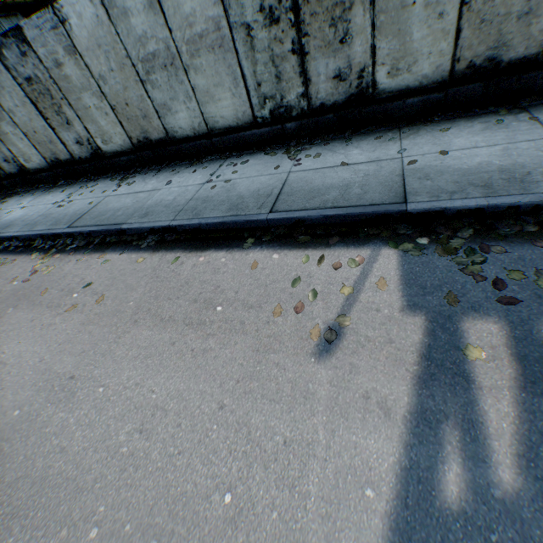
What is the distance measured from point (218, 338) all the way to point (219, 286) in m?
0.82

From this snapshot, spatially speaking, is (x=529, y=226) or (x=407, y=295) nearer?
(x=407, y=295)

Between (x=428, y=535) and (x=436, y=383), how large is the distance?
0.91 meters

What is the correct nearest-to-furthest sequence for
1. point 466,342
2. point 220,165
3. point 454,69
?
point 466,342 → point 454,69 → point 220,165

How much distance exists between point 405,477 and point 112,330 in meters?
3.40

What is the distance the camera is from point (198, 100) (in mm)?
6043

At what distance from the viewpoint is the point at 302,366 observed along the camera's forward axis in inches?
96.1

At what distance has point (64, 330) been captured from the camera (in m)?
3.71

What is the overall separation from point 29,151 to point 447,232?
1163 centimetres

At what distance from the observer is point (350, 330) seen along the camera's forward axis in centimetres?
257

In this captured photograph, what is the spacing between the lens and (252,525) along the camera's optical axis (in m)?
1.75

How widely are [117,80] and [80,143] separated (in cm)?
264

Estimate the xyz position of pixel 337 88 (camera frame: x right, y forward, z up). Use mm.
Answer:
(1254, 5180, 3488)

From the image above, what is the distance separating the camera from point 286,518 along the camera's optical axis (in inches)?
68.1

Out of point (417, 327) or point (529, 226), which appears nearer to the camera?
point (417, 327)

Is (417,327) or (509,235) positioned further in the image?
(509,235)

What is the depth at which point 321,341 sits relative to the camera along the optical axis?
257cm

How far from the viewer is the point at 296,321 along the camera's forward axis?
2.80m

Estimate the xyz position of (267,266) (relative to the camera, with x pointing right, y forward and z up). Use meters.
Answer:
(-0.05, 3.56, 0.06)

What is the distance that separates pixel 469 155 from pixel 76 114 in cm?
896

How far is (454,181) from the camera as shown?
350 centimetres

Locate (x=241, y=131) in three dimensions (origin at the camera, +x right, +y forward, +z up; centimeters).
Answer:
(-69, 624, 321)

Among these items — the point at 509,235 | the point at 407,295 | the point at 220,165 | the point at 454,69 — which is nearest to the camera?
the point at 407,295
